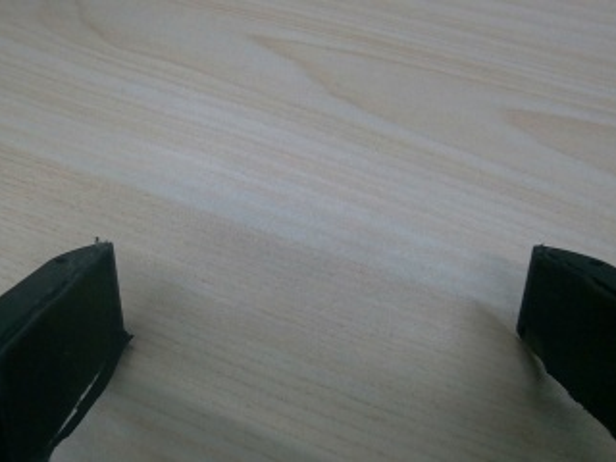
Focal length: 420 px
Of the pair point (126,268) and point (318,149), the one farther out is point (318,149).
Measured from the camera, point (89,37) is 140mm away.
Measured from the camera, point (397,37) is 148mm away.
